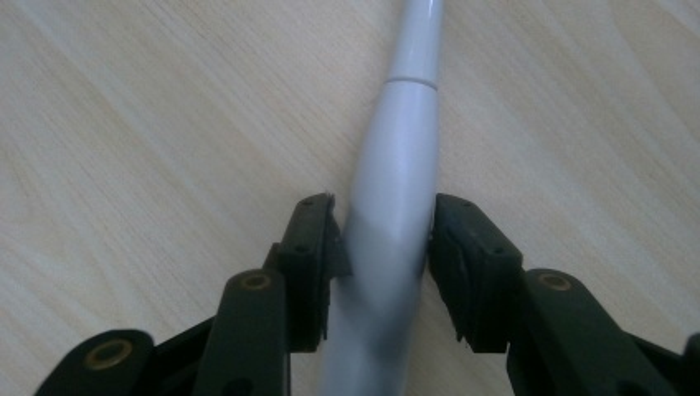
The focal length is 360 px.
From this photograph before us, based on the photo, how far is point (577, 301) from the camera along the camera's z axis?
6.0cm

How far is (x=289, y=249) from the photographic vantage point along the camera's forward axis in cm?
7.1

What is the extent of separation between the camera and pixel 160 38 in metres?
0.124

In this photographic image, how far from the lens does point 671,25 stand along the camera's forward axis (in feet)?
0.386

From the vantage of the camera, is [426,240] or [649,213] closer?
[426,240]

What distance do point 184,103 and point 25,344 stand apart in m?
0.101

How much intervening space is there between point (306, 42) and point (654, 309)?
146 millimetres

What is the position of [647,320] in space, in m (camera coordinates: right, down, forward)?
(0.099, 0.041, 0.118)

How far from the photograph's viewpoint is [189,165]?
0.124m

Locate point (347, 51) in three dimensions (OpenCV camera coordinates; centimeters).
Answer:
(-0.1, -4.9, 12.2)

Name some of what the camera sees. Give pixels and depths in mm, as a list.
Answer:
- white electric toothbrush (393, 205): 83 mm

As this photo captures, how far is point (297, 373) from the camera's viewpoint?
10.5cm

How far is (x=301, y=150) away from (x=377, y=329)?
65mm

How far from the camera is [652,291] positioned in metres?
0.118

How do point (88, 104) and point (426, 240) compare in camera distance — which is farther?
point (88, 104)

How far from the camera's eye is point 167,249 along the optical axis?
0.406ft

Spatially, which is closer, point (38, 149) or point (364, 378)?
point (364, 378)

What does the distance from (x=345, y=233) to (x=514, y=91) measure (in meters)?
0.077
